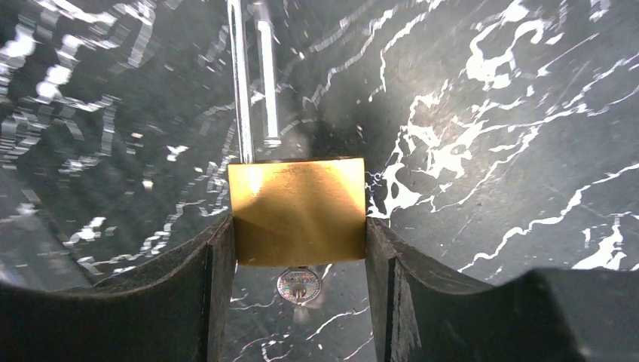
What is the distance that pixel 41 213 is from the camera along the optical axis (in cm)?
25.9

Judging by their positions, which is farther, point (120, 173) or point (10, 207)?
point (10, 207)

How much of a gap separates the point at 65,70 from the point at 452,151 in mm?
264

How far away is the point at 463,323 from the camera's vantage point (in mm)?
50

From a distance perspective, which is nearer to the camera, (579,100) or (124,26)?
(579,100)

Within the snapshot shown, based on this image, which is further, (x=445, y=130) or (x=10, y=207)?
(x=10, y=207)

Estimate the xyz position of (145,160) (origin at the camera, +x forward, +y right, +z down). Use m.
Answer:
(0.229, -0.123, -0.017)

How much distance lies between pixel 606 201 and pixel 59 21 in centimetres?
35.6

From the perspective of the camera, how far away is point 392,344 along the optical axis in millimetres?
90

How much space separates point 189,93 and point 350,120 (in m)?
0.106

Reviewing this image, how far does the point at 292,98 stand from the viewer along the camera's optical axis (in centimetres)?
19.8

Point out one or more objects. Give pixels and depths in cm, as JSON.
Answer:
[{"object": "steel shackle", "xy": [298, 203], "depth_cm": 13.4}, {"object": "round keyhole cylinder", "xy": [299, 289], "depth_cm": 14.6}]

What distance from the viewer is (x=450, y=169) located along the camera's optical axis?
0.189 meters

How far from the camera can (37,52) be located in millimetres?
227

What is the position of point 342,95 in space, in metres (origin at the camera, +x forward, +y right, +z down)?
(0.192, 0.013, -0.052)

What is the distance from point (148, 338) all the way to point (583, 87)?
0.215m

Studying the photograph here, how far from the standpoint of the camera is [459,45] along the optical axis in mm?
174

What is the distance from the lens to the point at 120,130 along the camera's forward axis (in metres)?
0.227
